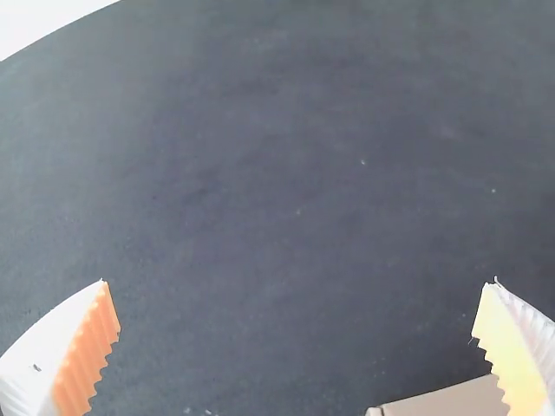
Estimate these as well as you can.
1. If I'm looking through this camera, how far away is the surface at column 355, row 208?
39.9 cm
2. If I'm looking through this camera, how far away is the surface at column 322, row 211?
40.0 cm
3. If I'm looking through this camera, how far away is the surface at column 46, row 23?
64.9 cm
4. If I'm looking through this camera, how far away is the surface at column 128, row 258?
39.6 cm
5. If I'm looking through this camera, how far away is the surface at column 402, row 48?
49.6 cm
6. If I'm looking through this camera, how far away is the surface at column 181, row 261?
39.0 cm
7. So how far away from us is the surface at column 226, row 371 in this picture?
33.8 cm
